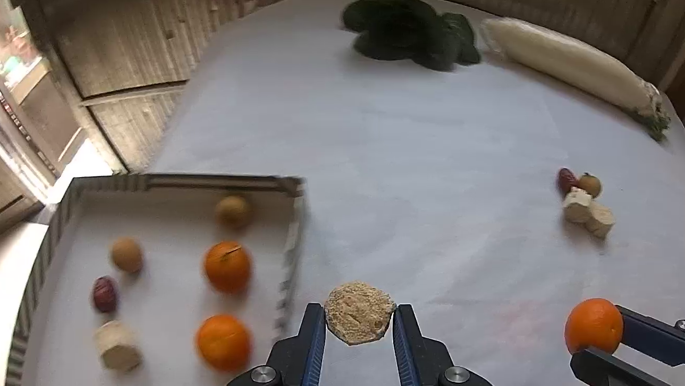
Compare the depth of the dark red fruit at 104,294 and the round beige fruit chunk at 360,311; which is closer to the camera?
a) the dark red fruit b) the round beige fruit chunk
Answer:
b) the round beige fruit chunk
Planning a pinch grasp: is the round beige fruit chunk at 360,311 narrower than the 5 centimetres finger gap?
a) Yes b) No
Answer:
a) Yes
